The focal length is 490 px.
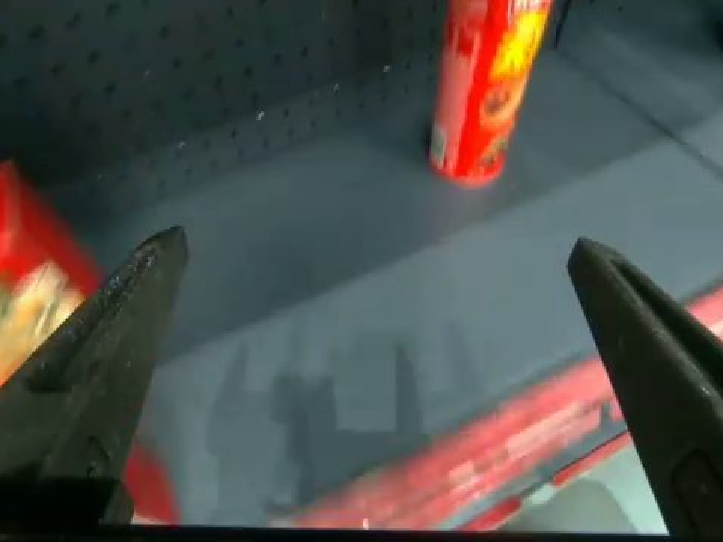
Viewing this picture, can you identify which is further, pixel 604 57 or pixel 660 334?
pixel 604 57

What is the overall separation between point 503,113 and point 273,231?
0.20 metres

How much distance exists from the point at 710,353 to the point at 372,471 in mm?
238

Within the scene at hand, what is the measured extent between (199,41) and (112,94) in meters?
0.07

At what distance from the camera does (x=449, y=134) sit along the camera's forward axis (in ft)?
1.29

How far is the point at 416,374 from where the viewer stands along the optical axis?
1.085ft

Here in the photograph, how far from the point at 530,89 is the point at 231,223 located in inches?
12.40

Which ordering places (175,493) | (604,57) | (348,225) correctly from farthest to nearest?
(604,57) → (348,225) → (175,493)

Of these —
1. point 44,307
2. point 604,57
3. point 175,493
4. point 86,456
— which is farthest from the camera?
point 604,57

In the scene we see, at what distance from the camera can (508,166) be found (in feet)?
1.43

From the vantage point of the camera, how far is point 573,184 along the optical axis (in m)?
0.43

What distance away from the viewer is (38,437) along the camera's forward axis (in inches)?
2.78

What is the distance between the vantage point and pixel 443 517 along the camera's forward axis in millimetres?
293

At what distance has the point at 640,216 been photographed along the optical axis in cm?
40.7

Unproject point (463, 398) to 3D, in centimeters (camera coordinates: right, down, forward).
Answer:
(6.4, 8.1, 32.2)

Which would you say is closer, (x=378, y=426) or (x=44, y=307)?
(x=44, y=307)

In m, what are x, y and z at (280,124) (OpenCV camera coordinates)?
(-0.068, -0.121, 0.408)

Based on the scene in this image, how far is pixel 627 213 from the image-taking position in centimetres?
40.9

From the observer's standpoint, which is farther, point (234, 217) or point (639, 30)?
point (639, 30)

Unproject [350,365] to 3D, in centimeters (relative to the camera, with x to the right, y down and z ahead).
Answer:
(-0.9, 6.3, 33.5)

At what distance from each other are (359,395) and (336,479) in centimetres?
5.4

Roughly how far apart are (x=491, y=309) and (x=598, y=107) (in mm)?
252

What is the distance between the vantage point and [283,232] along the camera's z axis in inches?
15.62
